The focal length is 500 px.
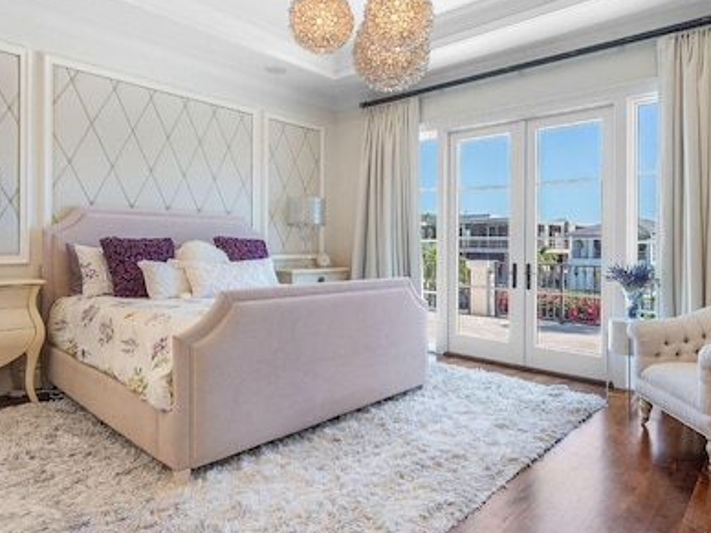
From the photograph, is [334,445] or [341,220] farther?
[341,220]

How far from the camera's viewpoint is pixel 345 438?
269 cm

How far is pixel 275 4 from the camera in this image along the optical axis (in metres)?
3.66

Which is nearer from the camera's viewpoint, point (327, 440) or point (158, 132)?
point (327, 440)

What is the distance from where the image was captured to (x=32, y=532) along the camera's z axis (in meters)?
1.84

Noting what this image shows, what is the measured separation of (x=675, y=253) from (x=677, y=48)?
1393 mm

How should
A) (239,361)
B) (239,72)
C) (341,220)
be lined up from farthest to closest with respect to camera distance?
(341,220) → (239,72) → (239,361)

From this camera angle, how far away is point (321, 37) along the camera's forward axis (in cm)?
247

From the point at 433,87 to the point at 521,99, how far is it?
2.86ft

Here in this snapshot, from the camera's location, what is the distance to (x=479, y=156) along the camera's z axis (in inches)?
179

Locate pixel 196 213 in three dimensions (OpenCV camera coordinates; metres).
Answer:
(-1.39, -0.47, 4.38)

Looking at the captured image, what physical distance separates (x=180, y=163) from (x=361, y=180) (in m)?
1.79

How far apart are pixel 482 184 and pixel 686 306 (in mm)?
1891

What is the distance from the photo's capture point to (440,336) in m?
4.81

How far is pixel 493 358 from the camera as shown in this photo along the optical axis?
4494 millimetres

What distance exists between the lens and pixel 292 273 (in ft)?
15.7

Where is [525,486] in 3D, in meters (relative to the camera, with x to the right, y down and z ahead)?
(0.75, 0.97, 2.25)

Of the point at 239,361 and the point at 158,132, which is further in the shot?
the point at 158,132

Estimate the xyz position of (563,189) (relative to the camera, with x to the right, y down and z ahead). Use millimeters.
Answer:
(1694, -632, 4037)

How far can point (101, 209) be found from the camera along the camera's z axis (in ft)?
12.4

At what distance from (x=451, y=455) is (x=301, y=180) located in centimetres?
356

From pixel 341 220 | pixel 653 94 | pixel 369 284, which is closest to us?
pixel 369 284

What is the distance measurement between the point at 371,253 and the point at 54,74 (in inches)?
121
